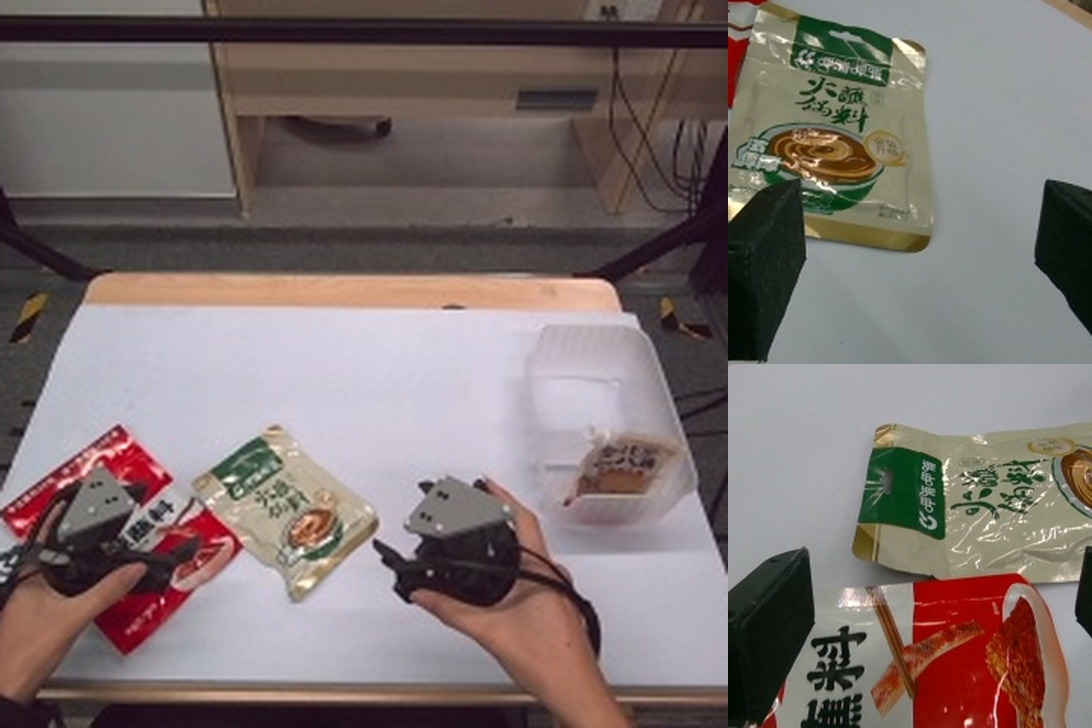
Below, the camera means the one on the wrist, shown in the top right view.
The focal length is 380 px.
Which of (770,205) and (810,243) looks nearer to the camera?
(770,205)

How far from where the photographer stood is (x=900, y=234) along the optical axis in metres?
0.200

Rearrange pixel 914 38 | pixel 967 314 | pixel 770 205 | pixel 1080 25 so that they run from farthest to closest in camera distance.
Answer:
pixel 1080 25 → pixel 914 38 → pixel 967 314 → pixel 770 205

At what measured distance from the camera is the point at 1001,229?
0.732 ft

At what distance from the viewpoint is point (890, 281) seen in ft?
0.617

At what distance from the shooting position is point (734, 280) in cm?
6.5

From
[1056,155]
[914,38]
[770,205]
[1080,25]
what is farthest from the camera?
[1080,25]

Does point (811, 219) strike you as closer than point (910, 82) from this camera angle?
Yes

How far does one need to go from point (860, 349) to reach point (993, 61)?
26.0 centimetres

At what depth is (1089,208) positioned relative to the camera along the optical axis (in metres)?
0.085

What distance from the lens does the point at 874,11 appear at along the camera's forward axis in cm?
34.0

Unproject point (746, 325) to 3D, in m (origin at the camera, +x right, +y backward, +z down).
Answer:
(-0.030, -0.067, 0.026)

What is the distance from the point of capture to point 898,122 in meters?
0.250

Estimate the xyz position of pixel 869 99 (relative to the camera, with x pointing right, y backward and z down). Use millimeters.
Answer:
(-28, -255, -56)

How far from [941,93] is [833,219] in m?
0.145

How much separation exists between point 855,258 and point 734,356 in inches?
4.83

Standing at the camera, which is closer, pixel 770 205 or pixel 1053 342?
pixel 770 205

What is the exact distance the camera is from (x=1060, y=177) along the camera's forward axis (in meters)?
0.260

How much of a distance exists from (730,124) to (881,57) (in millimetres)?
121

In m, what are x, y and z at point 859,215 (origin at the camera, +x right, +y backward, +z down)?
(-0.027, -0.196, 0.018)

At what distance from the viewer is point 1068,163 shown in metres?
0.271

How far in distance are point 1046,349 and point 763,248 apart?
0.534 feet

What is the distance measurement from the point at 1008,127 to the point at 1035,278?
0.117 metres
